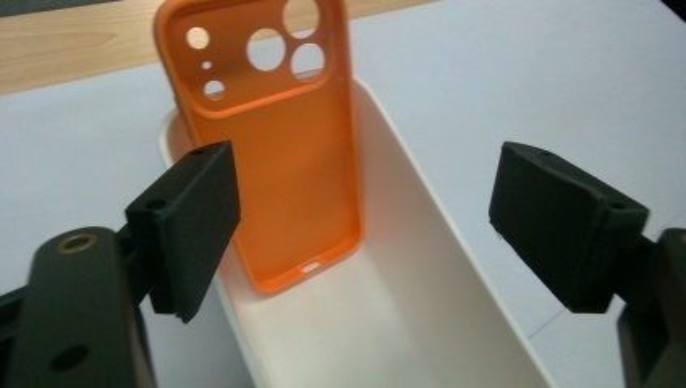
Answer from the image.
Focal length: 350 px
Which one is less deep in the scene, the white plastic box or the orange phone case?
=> It looks like the orange phone case is nearer.
